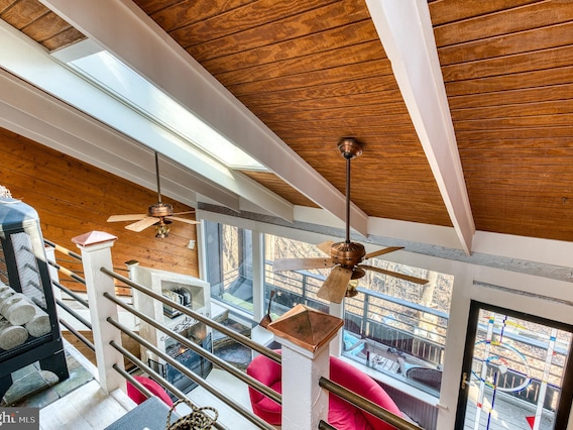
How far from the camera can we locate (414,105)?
1.33 meters

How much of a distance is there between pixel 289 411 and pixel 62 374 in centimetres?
159

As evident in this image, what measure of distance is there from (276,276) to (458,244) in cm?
321

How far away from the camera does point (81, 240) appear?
165cm

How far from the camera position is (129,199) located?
223 inches

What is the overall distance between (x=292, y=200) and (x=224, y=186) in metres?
1.04

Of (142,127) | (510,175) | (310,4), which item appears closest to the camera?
(310,4)

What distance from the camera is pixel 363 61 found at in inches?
56.4

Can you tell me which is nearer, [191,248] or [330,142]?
[330,142]

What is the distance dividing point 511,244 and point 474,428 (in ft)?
7.25

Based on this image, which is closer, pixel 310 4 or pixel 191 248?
pixel 310 4

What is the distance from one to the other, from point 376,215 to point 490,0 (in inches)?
113

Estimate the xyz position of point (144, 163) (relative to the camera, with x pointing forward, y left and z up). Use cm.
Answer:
(427, 192, 71)

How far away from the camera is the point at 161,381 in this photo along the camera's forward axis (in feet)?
4.91

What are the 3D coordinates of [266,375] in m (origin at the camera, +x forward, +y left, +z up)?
(3.64, 0.23, -1.88)

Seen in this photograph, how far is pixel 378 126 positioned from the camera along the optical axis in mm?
1920

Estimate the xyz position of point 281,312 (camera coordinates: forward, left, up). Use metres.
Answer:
(5.63, 0.08, -1.76)

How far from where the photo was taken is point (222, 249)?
21.5ft

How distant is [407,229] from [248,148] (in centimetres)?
223

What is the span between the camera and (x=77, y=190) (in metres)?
5.06

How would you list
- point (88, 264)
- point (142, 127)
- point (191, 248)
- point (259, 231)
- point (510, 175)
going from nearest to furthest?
1. point (88, 264)
2. point (510, 175)
3. point (142, 127)
4. point (259, 231)
5. point (191, 248)

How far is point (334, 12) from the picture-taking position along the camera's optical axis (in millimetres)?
1225

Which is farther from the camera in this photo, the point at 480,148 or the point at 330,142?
the point at 330,142
